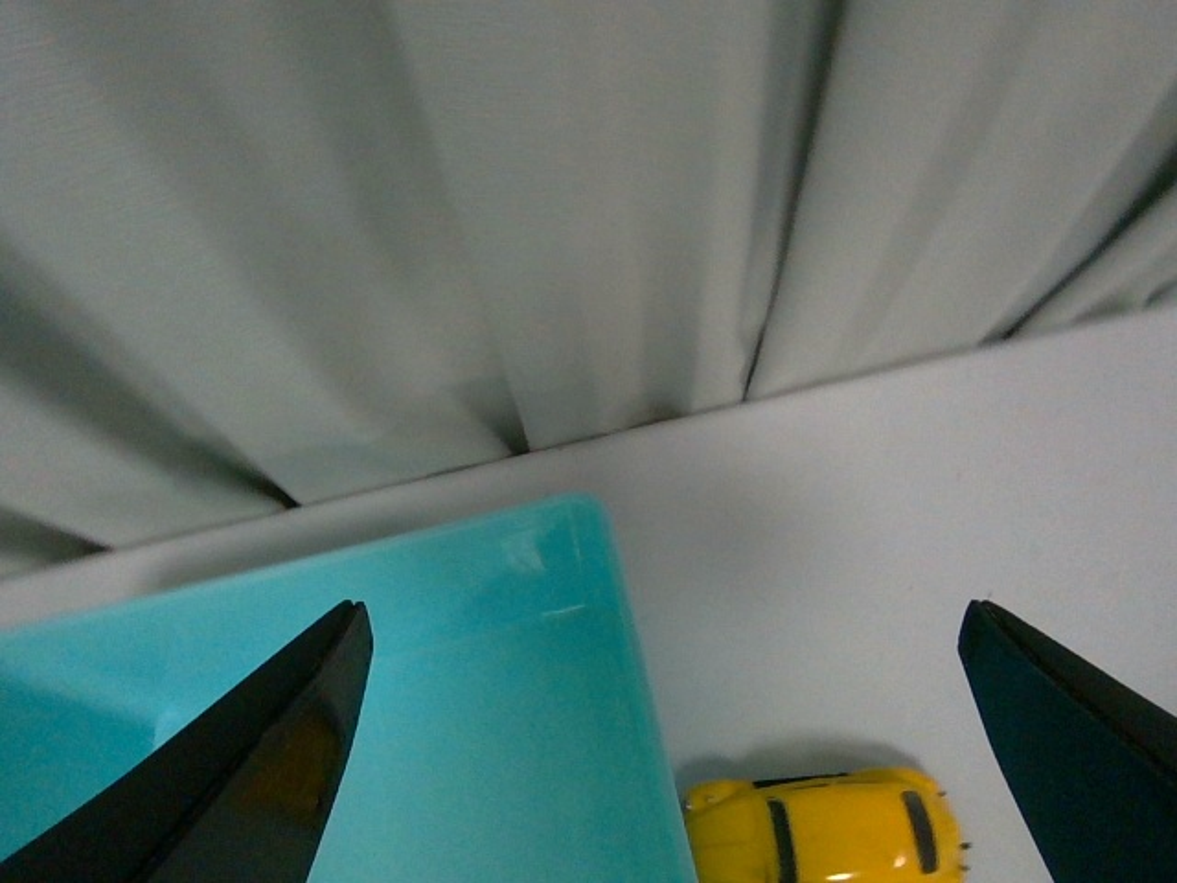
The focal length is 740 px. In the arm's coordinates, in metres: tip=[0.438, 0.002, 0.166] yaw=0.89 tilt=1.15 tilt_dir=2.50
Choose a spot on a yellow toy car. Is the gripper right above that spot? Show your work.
Yellow toy car: pixel (868, 826)
Spot straight below the gripper: (649, 810)
Offset right in the image ~ 0.079 m
Offset up in the image ~ 0.004 m
Image right, in the arm's axes = (cos(yaw), sin(yaw)) = (cos(0.89), sin(0.89)) = (0.629, 0.777)
Image up, in the arm's axes = (-sin(yaw), cos(yaw)) = (-0.777, 0.629)
Move = offset right * image right + offset up * image up = 0.079 * (0.629, 0.777) + 0.004 * (-0.777, 0.629) = (0.047, 0.064) m
New position = tip + move = (0.438, 0.002) + (0.047, 0.064) = (0.485, 0.066) m
Length of the move = sqrt(0.047**2 + 0.064**2) = 0.079 m
Lined up (within 0.02 m)? 0.079 >= 0.02, so no
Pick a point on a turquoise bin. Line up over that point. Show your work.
Turquoise bin: pixel (508, 762)
Spot straight below the gripper: (649, 810)
Offset right in the image ~ -0.060 m
Offset up in the image ~ 0.035 m
Image right, in the arm's axes = (cos(yaw), sin(yaw)) = (cos(0.89), sin(0.89)) = (0.629, 0.777)
Image up, in the arm's axes = (-sin(yaw), cos(yaw)) = (-0.777, 0.629)
Move = offset right * image right + offset up * image up = -0.060 * (0.629, 0.777) + 0.035 * (-0.777, 0.629) = (-0.065, -0.025) m
New position = tip + move = (0.438, 0.002) + (-0.065, -0.025) = (0.373, -0.023) m
Length of the move = sqrt((-0.065)**2 + (-0.025)**2) = 0.070 m
Lined up before moving (within 0.02 m)? 0.070 >= 0.02, so no
